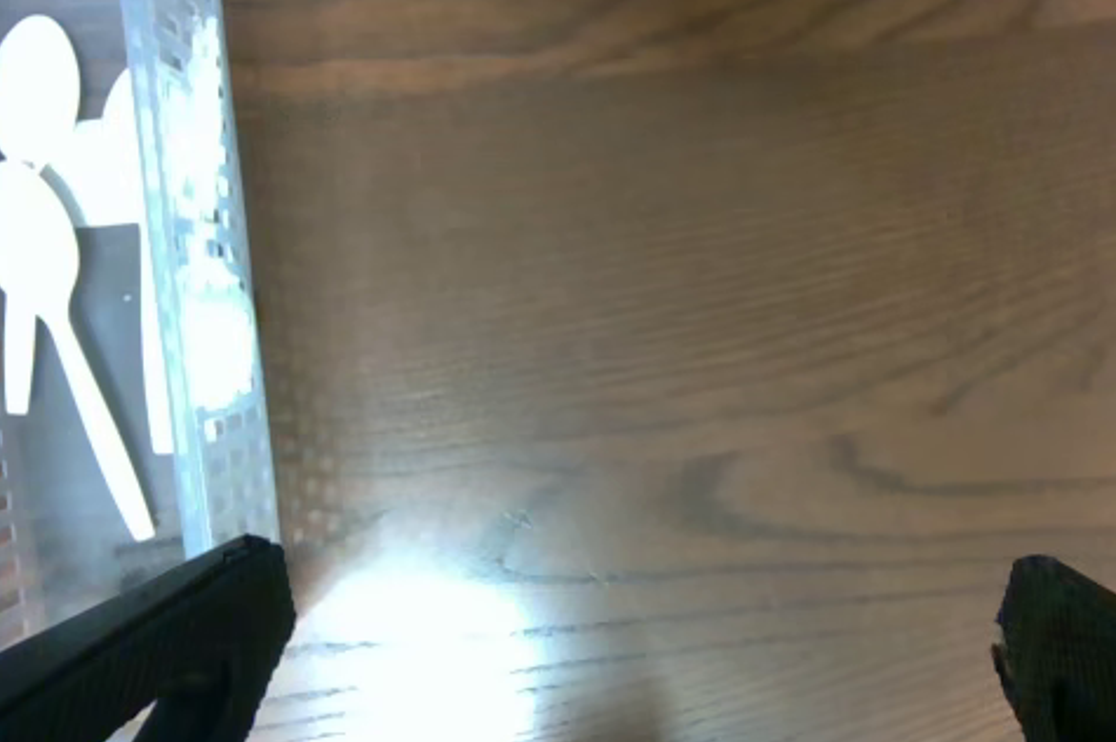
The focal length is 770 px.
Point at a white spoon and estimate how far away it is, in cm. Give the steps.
Position in the image: (27, 235)
Endpoints: (1, 162), (115, 502)
Span in pixels = sqrt((115 - 1)^2 + (502 - 162)^2) = 359 px
Actual span ≈ 15.1 cm
Distance = focal length * actual span / span in pixels = 770 * 15.1 / 359 = 32.4 cm
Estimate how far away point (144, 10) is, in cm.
24.5
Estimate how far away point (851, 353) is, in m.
0.361
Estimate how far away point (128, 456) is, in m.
0.328
